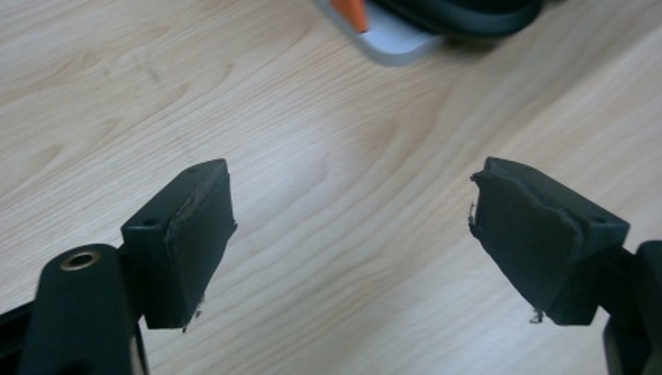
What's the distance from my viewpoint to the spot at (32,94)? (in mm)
221
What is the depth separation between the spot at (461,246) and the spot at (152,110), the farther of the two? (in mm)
31
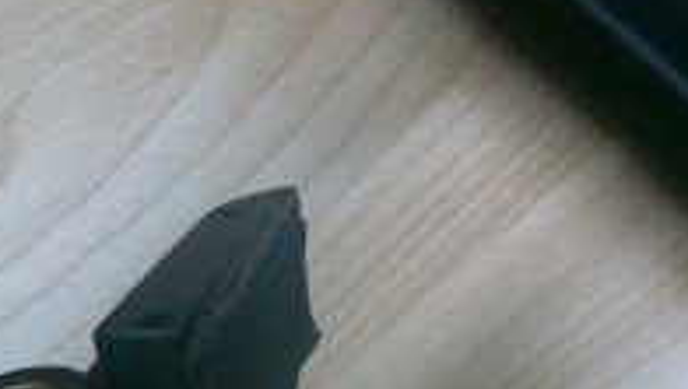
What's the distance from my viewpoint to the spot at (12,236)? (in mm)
164
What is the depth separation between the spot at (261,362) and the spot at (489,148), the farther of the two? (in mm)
77
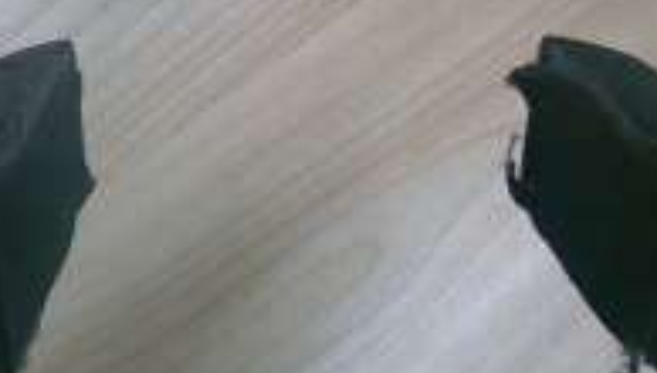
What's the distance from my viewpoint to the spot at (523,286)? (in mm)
178
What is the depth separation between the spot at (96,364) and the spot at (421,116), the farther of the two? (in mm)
29
